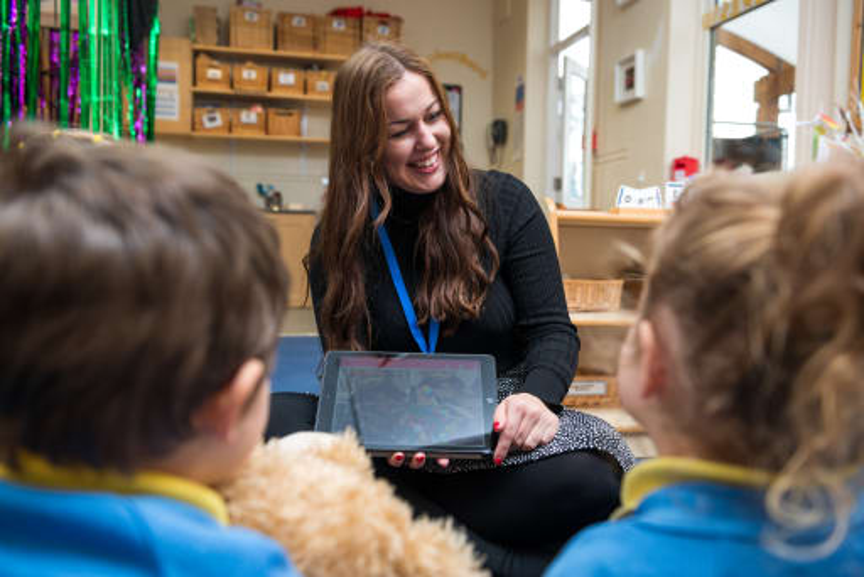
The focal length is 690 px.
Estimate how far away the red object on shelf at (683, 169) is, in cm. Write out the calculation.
Edges: (670, 168), (700, 168)
Real size ≈ 14.0 cm
Apparent size = 700 − 670 = 30 px
Depth = focal length × real size / apparent size = 690 × 14.0 / 30 = 322.0 cm
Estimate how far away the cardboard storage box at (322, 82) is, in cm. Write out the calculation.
Edges: (305, 84), (333, 84)
Real size ≈ 22.9 cm
Apparent size = 333 − 305 = 28 px
Depth = focal length × real size / apparent size = 690 × 22.9 / 28 = 564.3 cm
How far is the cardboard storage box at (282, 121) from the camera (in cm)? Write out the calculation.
Edges: (266, 122), (301, 122)
Real size ≈ 28.5 cm
Apparent size = 301 − 266 = 35 px
Depth = focal length × real size / apparent size = 690 × 28.5 / 35 = 561.9 cm
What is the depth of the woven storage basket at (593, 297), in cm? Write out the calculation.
Edges: (565, 295), (622, 295)
Real size ≈ 19.1 cm
Apparent size = 622 − 565 = 57 px
Depth = focal length × real size / apparent size = 690 × 19.1 / 57 = 231.2 cm
